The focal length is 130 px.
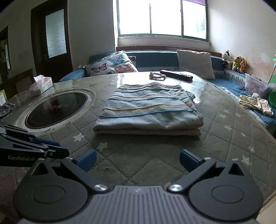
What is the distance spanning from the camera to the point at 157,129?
0.222 metres

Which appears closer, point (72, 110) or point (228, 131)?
point (228, 131)

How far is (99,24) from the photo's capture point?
1.555 metres

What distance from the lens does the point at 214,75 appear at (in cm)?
181.5

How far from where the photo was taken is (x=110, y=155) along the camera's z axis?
198 millimetres

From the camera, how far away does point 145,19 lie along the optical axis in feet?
6.826

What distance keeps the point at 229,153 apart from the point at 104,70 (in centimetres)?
162.1

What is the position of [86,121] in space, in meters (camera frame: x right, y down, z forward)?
(-0.122, 0.002, 0.281)

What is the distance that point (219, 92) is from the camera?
1.383 feet

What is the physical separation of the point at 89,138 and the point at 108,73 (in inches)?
56.71

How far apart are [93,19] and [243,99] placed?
2.351 metres

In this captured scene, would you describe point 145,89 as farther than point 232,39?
No

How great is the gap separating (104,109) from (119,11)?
2.836 metres

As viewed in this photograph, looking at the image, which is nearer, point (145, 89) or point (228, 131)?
point (228, 131)

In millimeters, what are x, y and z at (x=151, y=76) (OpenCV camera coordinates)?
(57, -199, 550)

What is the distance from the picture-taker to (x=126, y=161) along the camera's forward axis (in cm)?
18.8

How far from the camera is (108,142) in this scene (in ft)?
0.733
